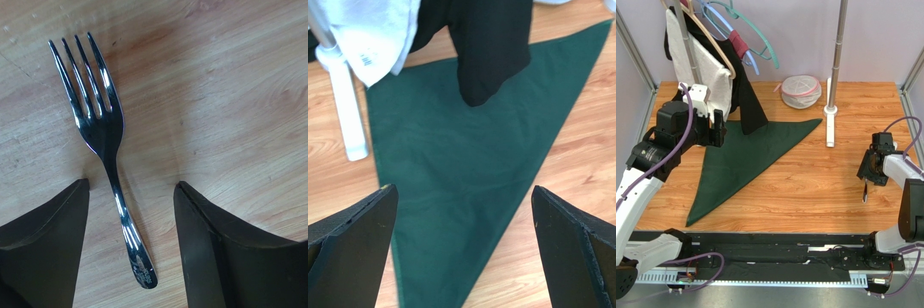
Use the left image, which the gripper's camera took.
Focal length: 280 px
How deep is the silver fork at (x=102, y=128) relative to the fingertips, in the gripper's pointing direction (mm)? Answer: 13 mm.
Is the silver fork at (x=102, y=128) on the left or right of the gripper as seen in the photo? Answer: Left.
